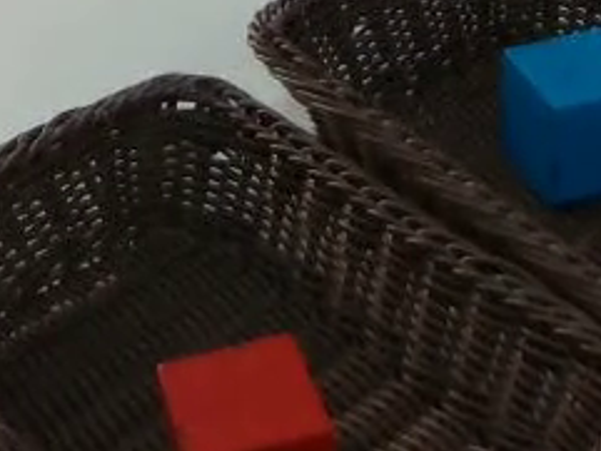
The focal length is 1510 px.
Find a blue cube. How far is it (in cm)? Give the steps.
Pixel: (584, 113)
Edges: (569, 33), (597, 200)
Size in the image = sqrt((597 - 569)^2 + (200 - 33)^2) = 169 px
True size: about 7.2 cm
Distance from the camera = focal length * true size / size in the image = 1510 * 7.2 / 169 = 64.3 cm
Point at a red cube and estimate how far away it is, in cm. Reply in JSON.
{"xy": [248, 442], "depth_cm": 48.1}
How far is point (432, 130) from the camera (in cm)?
69.1
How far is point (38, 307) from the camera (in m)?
0.613
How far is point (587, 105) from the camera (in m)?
0.610
